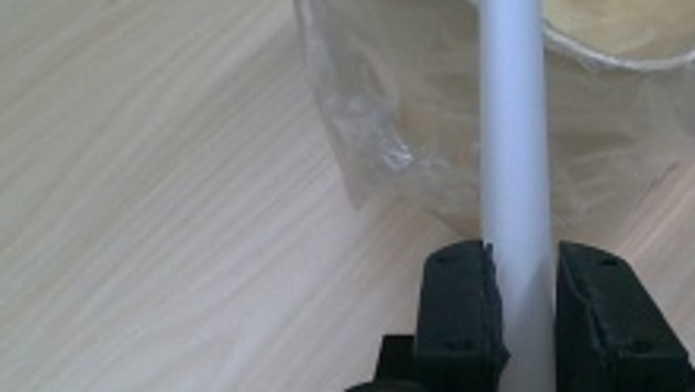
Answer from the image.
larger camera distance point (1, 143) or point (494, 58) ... point (1, 143)
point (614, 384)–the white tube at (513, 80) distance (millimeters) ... 59
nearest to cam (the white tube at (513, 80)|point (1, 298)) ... white tube at (513, 80)
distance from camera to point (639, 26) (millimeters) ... 320
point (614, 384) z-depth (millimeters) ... 72
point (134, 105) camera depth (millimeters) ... 362
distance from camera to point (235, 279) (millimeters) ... 303
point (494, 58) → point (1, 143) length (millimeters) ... 304
